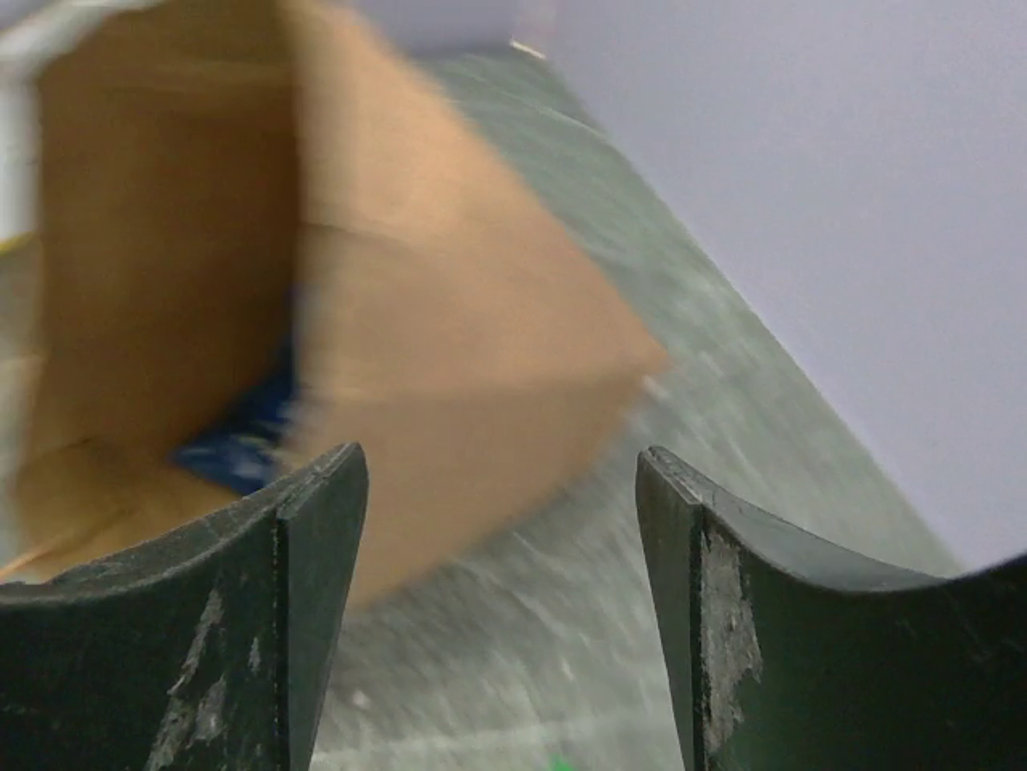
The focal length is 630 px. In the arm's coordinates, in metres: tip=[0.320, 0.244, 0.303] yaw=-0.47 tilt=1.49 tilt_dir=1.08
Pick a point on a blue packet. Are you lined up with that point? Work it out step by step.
Blue packet: pixel (233, 453)
Spot straight below the gripper: (416, 674)
Gap right in the picture ~ -0.121 m
Gap up in the picture ~ 0.102 m
Picture right, in the arm's axes = (cos(yaw), sin(yaw)) = (cos(-0.47), sin(-0.47)) = (0.892, -0.453)
Picture up, in the arm's axes = (-sin(yaw), cos(yaw)) = (0.453, 0.892)
Move = gap right * picture right + gap up * picture up = -0.121 * (0.892, -0.453) + 0.102 * (0.453, 0.892) = (-0.062, 0.146) m
Target = tip + move = (0.320, 0.244) + (-0.062, 0.146) = (0.258, 0.390) m
Length of the move = sqrt((-0.062)**2 + 0.146**2) = 0.159 m
Lined up (within 0.02 m)? 0.159 >= 0.02, so no
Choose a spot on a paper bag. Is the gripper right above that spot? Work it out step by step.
Paper bag: pixel (169, 167)
Spot straight below the gripper: (416, 674)
Gap right in the picture ~ -0.157 m
Gap up in the picture ~ 0.195 m
Picture right, in the arm's axes = (cos(yaw), sin(yaw)) = (cos(-0.47), sin(-0.47)) = (0.892, -0.453)
Picture up, in the arm's axes = (-sin(yaw), cos(yaw)) = (0.453, 0.892)
Move = gap right * picture right + gap up * picture up = -0.157 * (0.892, -0.453) + 0.195 * (0.453, 0.892) = (-0.052, 0.245) m
Target = tip + move = (0.320, 0.244) + (-0.052, 0.245) = (0.268, 0.489) m
Length of the move = sqrt((-0.052)**2 + 0.245**2) = 0.250 m
Lined up (within 0.02 m)? 0.250 >= 0.02, so no
